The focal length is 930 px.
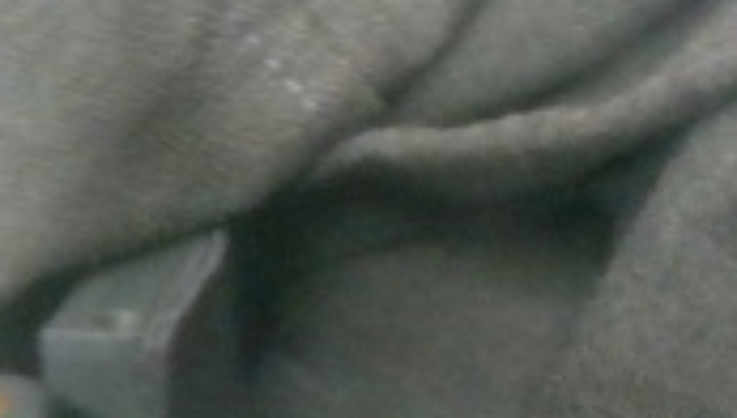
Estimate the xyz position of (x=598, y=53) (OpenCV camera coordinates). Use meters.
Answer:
(0.020, -0.014, 0.080)

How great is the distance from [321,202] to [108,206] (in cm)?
2.0

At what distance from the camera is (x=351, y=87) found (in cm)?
8.2

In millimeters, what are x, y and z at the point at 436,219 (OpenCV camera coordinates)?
(7, 1, 90)

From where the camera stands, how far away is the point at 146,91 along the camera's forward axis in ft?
0.28

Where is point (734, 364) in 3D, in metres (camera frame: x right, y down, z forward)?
(0.028, 0.012, 0.071)

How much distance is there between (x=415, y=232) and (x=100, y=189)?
1.18 inches

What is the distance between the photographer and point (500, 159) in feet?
0.27

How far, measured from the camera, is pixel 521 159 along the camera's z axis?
8.2 cm

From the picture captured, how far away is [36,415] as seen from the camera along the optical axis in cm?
7.0

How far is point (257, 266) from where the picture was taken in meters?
0.10

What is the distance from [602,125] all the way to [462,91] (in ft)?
0.04

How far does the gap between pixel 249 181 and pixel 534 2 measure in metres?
0.03

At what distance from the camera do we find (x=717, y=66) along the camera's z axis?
0.07 metres

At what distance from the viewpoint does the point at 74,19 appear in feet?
0.28

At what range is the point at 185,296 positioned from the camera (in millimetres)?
80

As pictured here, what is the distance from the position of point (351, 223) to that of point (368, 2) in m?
0.02
